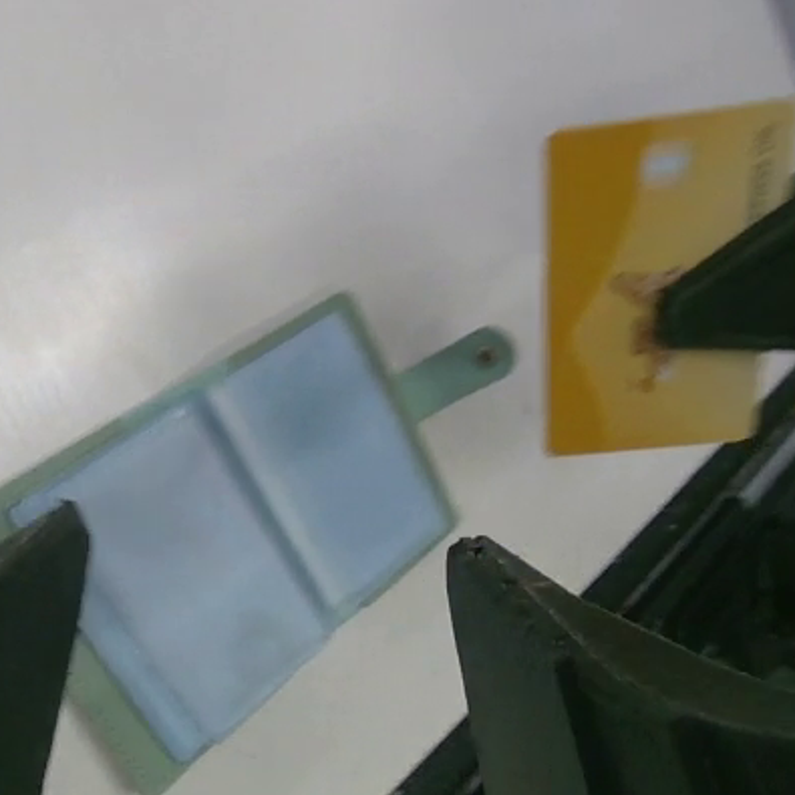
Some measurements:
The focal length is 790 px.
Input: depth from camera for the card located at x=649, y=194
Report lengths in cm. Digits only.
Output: 18.0
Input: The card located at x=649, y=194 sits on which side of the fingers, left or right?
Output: right
